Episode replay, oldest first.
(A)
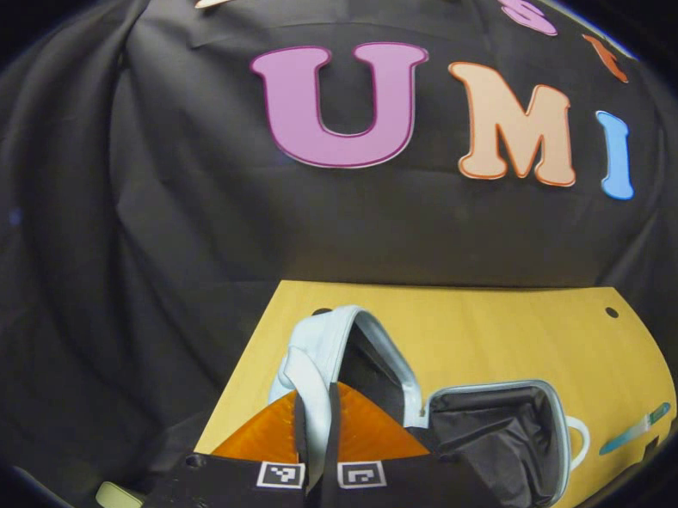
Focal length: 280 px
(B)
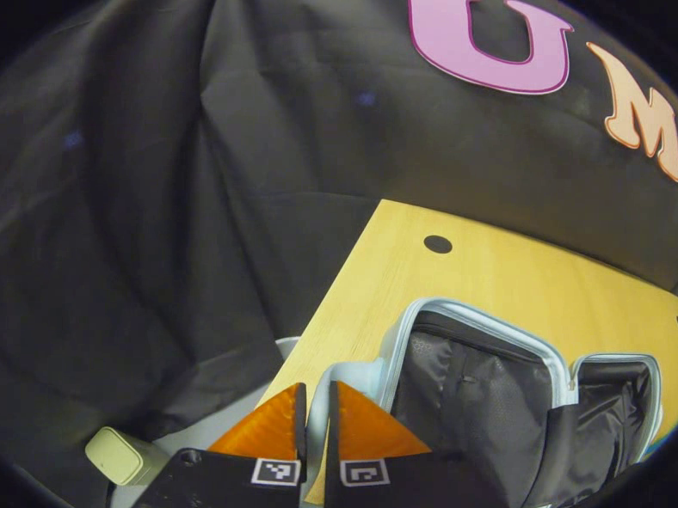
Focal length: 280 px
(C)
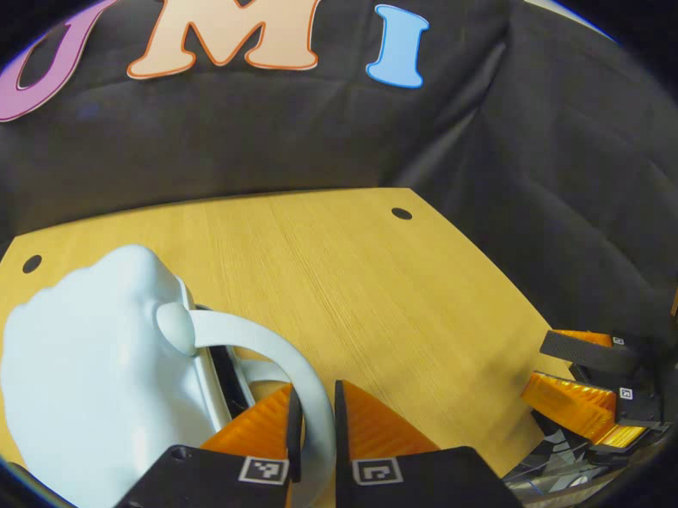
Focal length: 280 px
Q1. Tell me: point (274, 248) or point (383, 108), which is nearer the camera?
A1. Point (274, 248)

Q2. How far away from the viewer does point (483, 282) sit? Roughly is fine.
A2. 52 centimetres

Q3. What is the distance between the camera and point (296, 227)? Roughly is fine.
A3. 53 centimetres

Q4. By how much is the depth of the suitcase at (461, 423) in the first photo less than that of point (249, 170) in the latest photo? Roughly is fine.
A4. 23 centimetres

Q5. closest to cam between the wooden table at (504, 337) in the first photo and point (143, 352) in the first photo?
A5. The wooden table at (504, 337) in the first photo

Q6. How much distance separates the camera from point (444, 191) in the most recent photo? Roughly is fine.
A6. 84 centimetres

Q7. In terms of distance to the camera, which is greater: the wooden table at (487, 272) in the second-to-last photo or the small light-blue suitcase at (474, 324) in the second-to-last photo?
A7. The wooden table

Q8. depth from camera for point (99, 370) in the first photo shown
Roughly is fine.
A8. 44 centimetres

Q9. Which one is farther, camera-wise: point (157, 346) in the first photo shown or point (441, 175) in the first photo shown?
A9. Point (157, 346) in the first photo shown

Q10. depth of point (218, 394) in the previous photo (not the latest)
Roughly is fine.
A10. 70 centimetres

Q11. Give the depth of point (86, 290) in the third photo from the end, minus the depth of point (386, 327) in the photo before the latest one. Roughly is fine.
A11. 10 centimetres

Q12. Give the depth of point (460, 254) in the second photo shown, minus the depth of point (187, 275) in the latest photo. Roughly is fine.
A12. 7 centimetres

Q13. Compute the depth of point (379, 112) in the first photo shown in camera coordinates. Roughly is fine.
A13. 44 centimetres

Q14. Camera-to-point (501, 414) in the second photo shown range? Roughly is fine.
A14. 19 centimetres

